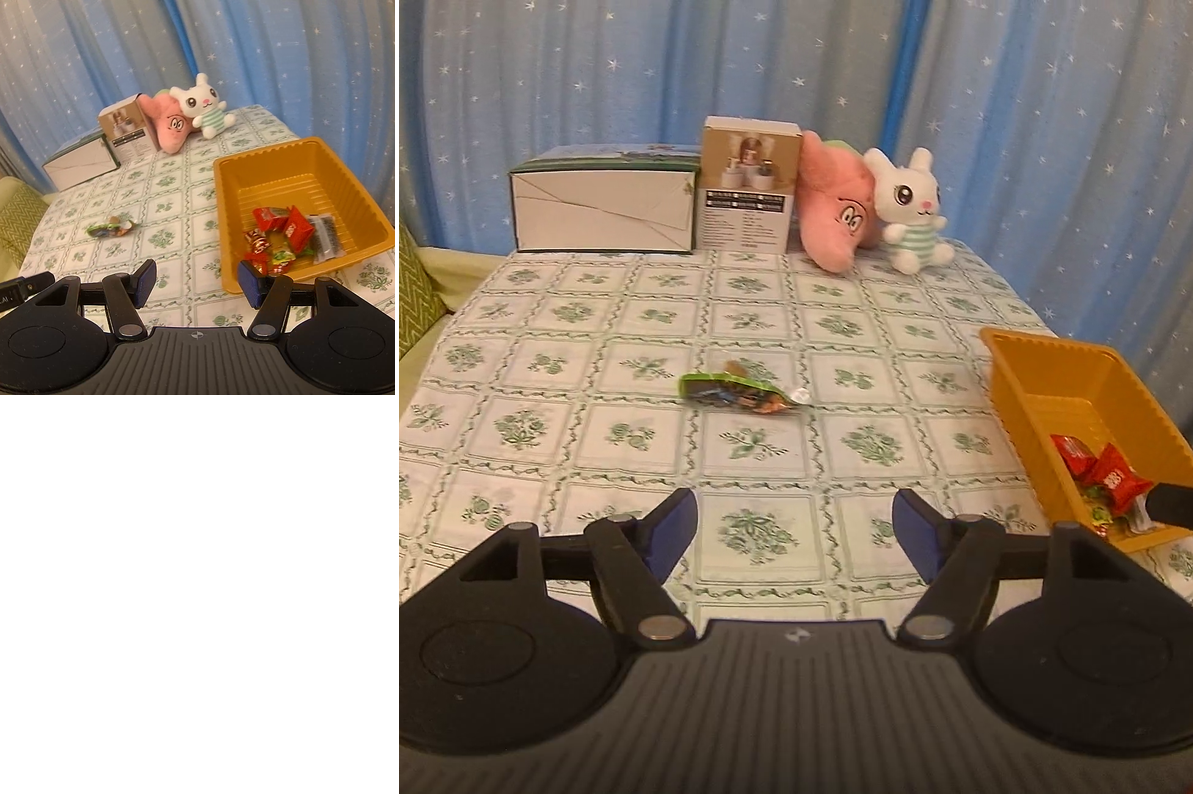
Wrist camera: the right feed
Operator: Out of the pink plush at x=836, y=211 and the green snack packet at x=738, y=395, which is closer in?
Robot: The green snack packet is nearer the lens.
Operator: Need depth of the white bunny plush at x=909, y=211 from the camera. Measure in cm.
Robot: About 60.0 centimetres from the camera.
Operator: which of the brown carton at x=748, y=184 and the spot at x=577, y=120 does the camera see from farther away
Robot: Farther: the spot at x=577, y=120
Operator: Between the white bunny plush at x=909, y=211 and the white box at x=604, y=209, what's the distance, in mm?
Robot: Roughly 428 millimetres in a straight line.
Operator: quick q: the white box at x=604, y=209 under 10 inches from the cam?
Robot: no
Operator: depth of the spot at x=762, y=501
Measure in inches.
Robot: 12.9 inches from the camera.
